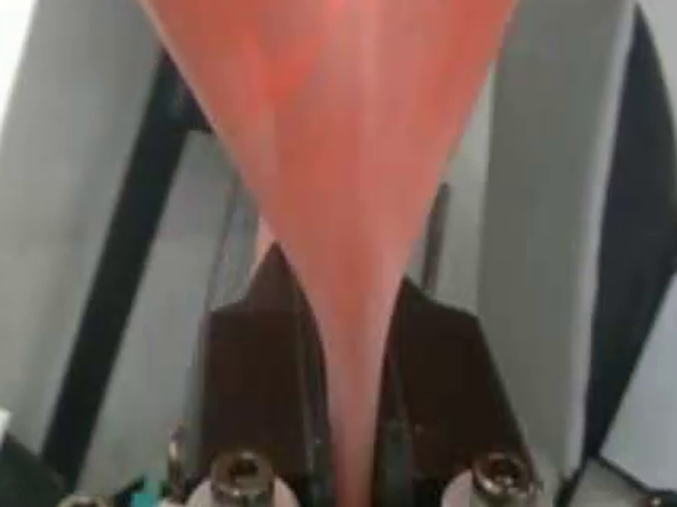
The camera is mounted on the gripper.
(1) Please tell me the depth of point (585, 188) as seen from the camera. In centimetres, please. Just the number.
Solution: 141.1
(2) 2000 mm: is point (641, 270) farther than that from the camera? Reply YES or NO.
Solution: NO
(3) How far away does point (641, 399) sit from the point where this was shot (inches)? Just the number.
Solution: 92.8
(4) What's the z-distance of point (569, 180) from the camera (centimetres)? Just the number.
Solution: 146.3
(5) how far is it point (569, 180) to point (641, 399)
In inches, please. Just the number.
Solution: 43.0
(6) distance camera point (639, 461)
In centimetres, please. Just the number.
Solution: 235.5
